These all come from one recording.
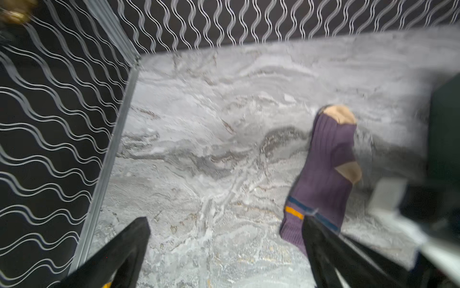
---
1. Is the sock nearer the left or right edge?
right
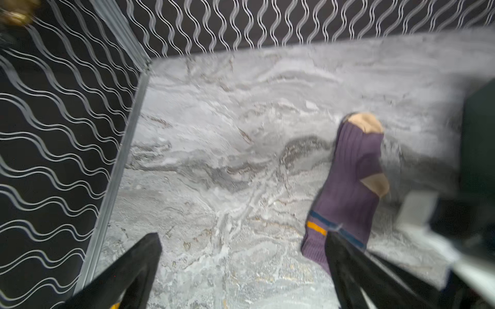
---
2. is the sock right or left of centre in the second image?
right
